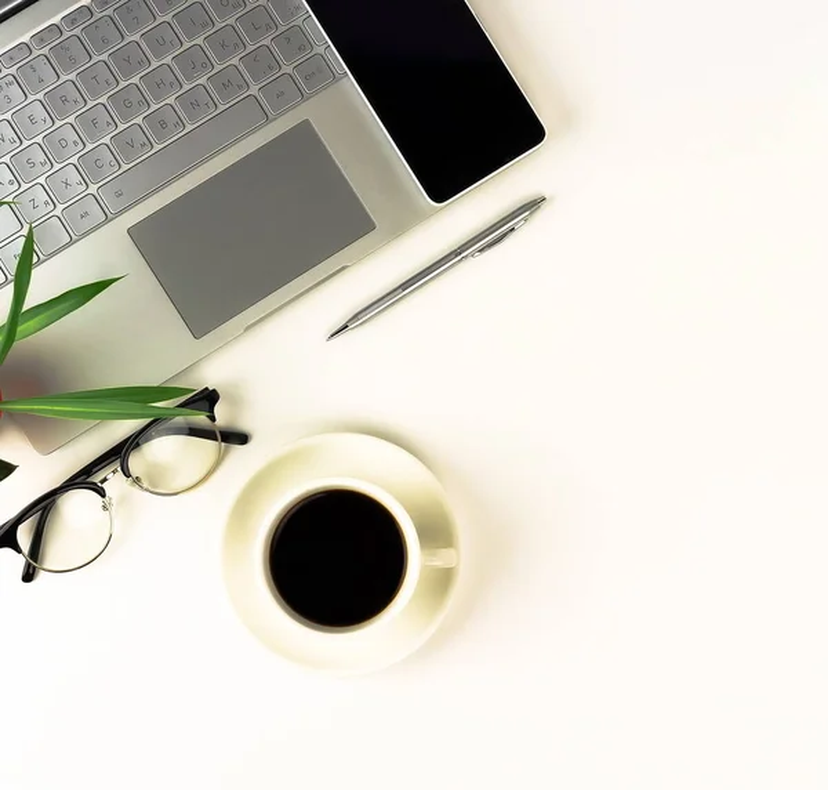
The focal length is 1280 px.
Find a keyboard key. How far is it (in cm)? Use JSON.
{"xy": [182, 155], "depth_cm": 65.8}
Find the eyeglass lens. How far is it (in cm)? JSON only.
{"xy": [68, 532], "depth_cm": 65.6}
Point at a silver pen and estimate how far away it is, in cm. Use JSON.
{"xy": [445, 264], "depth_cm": 66.1}
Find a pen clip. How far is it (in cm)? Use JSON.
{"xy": [498, 239], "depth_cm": 66.5}
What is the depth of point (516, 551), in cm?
66.2
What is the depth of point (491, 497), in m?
0.66
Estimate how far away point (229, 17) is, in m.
0.66
